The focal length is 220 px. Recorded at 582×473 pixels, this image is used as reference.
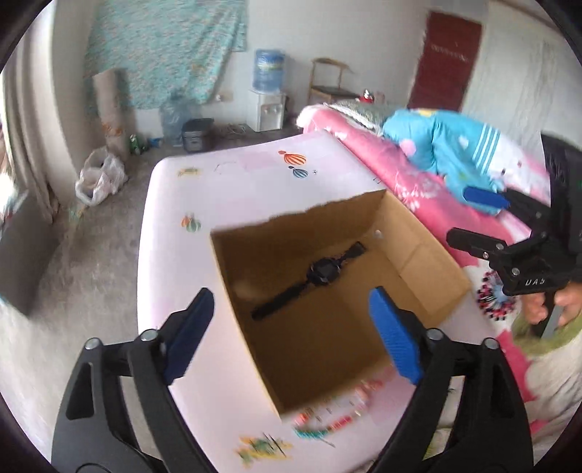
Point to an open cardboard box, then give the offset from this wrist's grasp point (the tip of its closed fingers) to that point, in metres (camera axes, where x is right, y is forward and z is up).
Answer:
[418, 254], offset (0.216, 0.211, -0.003)

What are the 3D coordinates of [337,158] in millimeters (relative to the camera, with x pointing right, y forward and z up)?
(130, 617, 214)

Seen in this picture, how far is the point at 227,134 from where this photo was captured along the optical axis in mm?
1725

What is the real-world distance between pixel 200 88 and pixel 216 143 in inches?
20.05

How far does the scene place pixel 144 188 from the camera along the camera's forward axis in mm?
1156

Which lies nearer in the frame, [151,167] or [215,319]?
[215,319]

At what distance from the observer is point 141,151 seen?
1418mm

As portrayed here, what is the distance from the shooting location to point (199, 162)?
565 millimetres

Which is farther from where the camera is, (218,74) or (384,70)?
(384,70)

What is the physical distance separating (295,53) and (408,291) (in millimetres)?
2073

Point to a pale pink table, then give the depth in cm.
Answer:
(182, 254), 36.0 cm

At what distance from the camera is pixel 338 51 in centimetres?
162.7

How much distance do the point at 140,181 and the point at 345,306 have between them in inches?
57.55

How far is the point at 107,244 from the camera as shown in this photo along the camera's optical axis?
85.0 centimetres

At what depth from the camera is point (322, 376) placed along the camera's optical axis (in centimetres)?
25.5

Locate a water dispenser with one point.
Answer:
[267, 91]

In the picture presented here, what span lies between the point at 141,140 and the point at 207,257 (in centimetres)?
173.2

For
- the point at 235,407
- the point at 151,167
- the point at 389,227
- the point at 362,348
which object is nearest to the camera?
the point at 235,407

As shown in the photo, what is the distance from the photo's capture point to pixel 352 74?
1877mm

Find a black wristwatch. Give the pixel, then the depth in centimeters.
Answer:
(313, 276), 35.8 centimeters

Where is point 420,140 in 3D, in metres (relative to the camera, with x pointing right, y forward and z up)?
(0.393, 0.570, 0.283)
